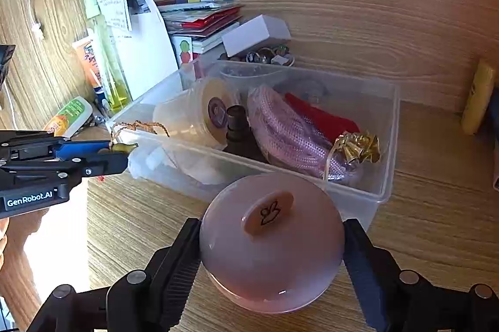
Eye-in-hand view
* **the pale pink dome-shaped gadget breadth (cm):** 5.7
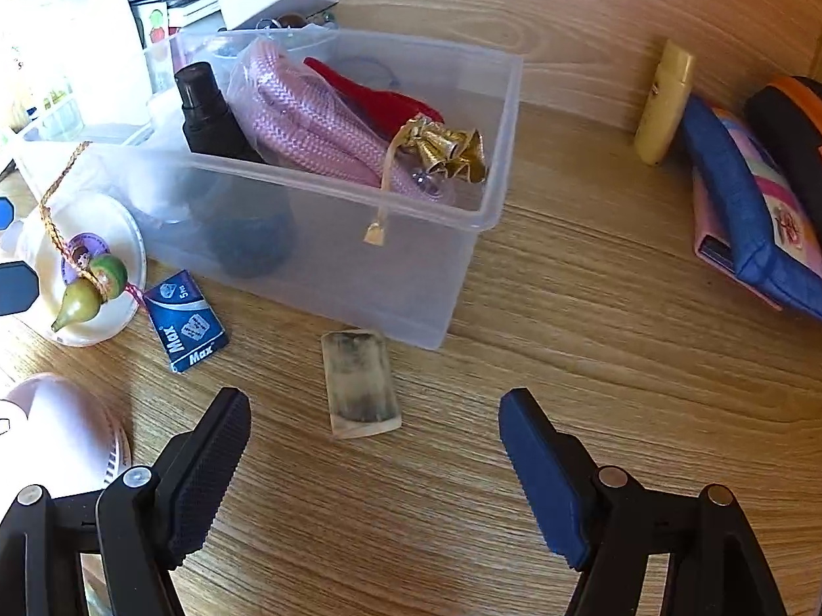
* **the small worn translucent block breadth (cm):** 2.4
